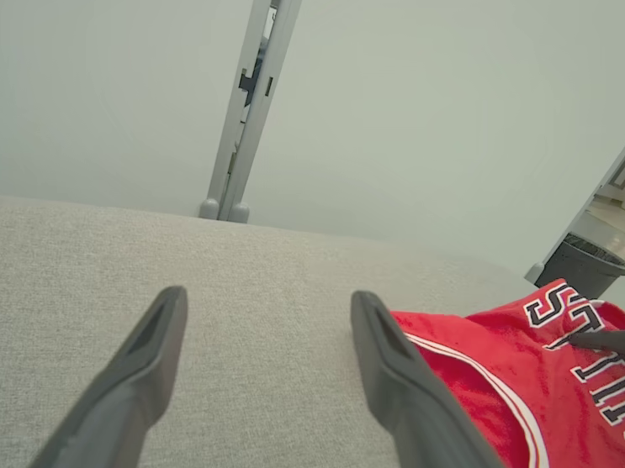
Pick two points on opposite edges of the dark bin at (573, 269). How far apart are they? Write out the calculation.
Actual size ≈ 18.6 cm
Edge pixels: (551, 257), (607, 287)
Size in pixels = √((607 − 551)² + (287 − 257)²) = 64 px
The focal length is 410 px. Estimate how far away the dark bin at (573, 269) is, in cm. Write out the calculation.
Depth = focal length × actual size / size in pixels = 410 × 18.6 / 64 = 119.2 cm
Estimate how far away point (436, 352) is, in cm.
32.3
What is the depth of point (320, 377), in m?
0.310
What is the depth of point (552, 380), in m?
0.318
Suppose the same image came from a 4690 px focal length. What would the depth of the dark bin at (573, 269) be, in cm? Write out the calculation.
Depth = focal length × actual size / size in pixels = 4690 × 18.6 / 64 = 1363.0 cm
